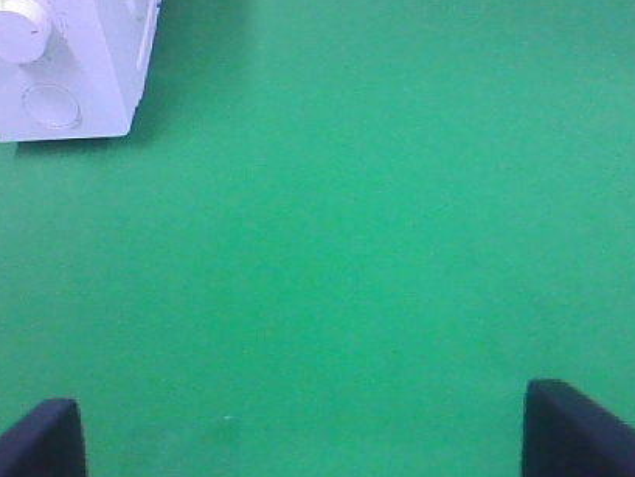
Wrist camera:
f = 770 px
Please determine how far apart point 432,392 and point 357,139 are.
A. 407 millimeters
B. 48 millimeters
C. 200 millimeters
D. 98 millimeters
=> C
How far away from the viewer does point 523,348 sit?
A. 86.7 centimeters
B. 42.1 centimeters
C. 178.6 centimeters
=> B
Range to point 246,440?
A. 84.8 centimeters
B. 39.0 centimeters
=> B
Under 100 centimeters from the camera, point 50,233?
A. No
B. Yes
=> B
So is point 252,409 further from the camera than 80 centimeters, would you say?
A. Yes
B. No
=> B
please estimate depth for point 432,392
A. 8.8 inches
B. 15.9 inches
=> B
